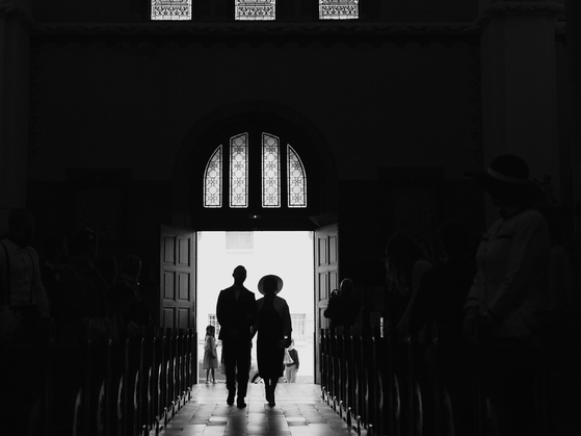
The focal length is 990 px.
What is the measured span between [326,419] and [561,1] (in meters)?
8.86

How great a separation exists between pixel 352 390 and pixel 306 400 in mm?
3946

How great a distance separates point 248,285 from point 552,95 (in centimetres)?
1337

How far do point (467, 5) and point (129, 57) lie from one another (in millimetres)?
5791

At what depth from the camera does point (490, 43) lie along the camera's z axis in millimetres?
16151

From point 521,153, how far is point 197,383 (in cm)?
861

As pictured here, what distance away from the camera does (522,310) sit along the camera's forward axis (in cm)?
479

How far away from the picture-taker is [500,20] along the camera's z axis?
1579 cm

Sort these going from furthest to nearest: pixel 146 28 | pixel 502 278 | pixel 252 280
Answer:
pixel 252 280 → pixel 146 28 → pixel 502 278

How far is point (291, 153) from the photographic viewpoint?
17.2 meters

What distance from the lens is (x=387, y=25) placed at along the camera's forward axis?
16694mm

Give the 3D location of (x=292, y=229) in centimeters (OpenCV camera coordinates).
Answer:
(3, 20, 1713)

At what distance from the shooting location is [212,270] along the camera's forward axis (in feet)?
93.5

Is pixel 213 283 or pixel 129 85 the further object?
pixel 213 283

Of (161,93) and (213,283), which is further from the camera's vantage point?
(213,283)

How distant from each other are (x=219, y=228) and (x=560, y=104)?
6.09 metres

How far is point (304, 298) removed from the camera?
27.6 meters

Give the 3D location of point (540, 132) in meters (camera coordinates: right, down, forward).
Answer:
(3.89, -1.32, 15.56)

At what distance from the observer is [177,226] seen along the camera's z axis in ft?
54.3

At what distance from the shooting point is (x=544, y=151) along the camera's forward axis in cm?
1551

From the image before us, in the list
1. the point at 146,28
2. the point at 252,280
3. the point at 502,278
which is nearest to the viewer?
the point at 502,278

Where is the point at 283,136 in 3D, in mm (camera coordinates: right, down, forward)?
(-128, -1394, 17051)

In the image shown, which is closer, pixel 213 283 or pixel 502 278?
pixel 502 278
